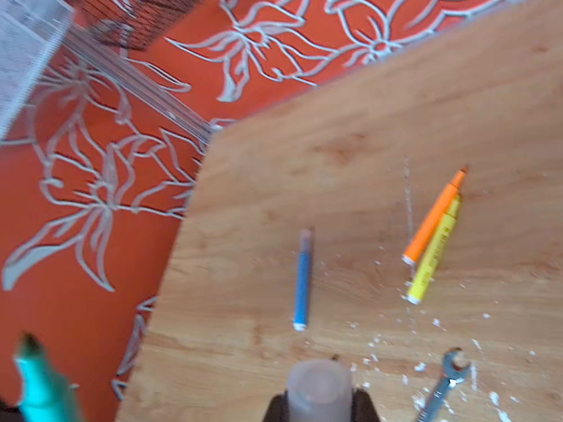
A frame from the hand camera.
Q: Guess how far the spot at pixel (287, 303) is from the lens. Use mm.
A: 540
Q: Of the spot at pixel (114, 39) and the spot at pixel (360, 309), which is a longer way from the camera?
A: spot at pixel (114, 39)
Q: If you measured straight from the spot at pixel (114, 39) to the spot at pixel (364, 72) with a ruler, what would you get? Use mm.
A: 498
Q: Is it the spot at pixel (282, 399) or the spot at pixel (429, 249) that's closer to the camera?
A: spot at pixel (282, 399)
